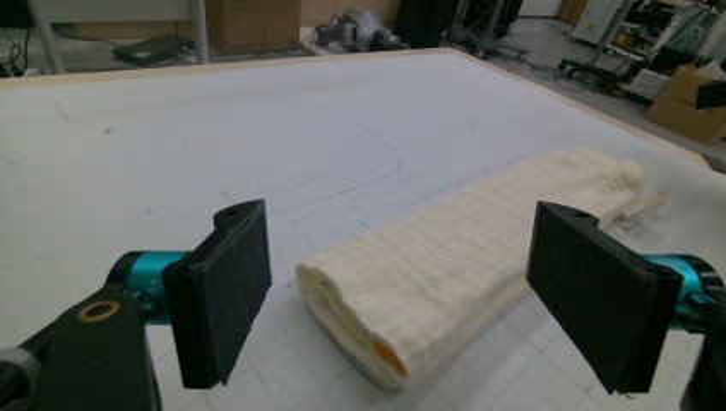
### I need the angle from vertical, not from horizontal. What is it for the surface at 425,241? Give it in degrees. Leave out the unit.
82

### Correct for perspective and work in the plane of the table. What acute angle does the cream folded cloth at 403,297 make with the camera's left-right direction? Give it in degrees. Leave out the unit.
39

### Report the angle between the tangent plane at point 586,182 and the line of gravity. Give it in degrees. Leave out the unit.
70

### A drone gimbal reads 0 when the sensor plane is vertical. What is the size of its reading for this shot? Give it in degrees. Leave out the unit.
37

